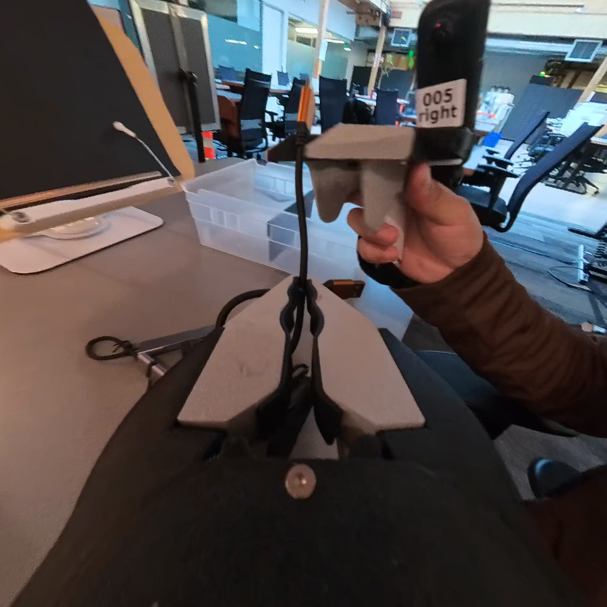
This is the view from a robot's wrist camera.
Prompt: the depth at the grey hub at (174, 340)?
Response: 28.5 centimetres.

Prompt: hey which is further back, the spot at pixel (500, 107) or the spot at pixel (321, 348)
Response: The spot at pixel (500, 107).

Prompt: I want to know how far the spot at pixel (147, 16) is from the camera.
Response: 68.0 centimetres.

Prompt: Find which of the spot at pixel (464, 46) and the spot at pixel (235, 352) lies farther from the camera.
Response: The spot at pixel (464, 46).

